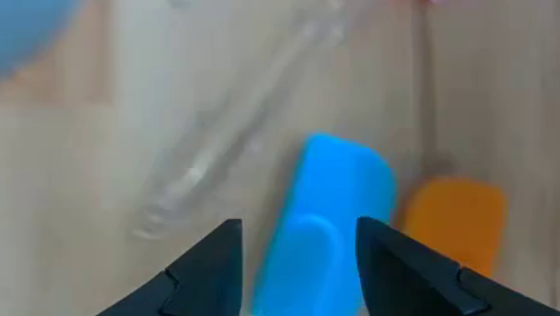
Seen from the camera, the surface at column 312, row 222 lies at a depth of 12.1 centimeters.
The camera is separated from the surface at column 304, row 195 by 12.1 centimeters.
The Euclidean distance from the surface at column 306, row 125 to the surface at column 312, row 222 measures 3.1 centimeters.
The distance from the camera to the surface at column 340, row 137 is 13.1 centimeters.
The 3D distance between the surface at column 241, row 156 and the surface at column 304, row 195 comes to 2.4 centimeters.
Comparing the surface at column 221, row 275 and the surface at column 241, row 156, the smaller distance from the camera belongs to the surface at column 221, row 275.
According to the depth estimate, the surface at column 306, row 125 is 13.1 centimeters from the camera.
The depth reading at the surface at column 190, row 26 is 13.0 centimeters.
